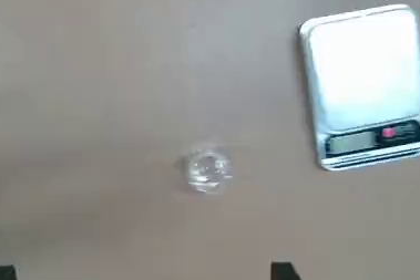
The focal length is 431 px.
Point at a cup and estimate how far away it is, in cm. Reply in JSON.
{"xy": [207, 170], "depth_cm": 58.4}
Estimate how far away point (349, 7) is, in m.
0.567
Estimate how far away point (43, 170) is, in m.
0.581
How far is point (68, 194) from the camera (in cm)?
58.4
